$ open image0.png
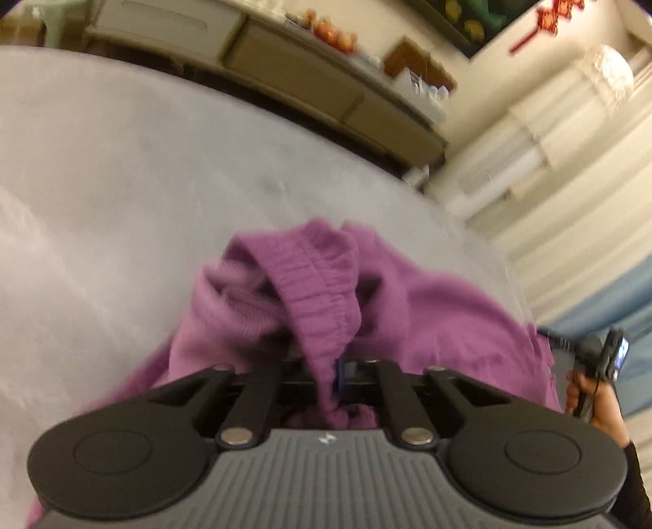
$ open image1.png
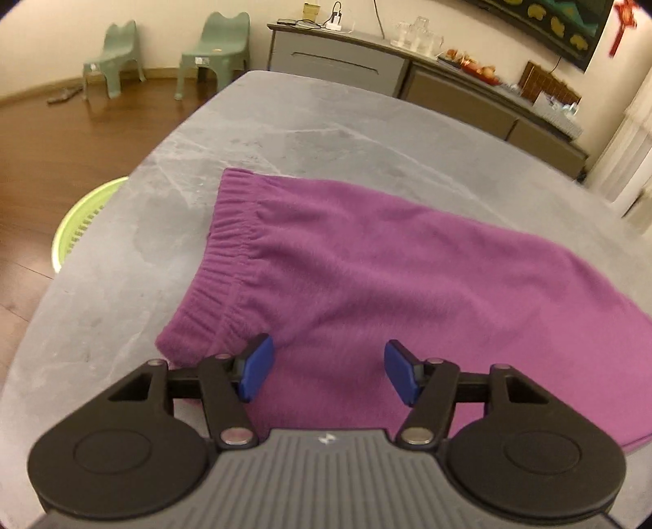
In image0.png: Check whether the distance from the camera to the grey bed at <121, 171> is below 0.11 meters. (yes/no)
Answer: no
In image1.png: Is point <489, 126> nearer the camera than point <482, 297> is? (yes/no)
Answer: no
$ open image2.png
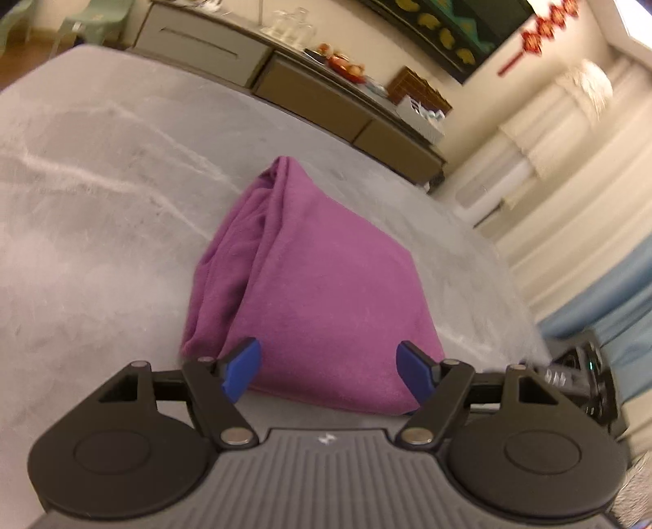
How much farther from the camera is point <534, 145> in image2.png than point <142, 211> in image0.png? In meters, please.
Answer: 1.34 meters
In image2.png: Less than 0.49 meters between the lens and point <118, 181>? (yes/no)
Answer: yes
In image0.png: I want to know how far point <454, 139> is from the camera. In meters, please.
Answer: approx. 1.93 meters
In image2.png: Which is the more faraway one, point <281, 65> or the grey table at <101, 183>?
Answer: point <281, 65>
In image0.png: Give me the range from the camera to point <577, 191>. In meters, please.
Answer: approx. 1.43 meters
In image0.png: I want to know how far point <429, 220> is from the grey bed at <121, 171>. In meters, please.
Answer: approx. 0.49 meters
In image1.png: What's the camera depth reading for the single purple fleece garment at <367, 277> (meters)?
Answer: approx. 0.17 meters
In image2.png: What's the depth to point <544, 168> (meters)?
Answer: approx. 1.63 meters
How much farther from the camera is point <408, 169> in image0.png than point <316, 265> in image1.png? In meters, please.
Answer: 1.61 meters
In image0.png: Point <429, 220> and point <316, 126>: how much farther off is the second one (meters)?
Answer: approx. 0.90 meters
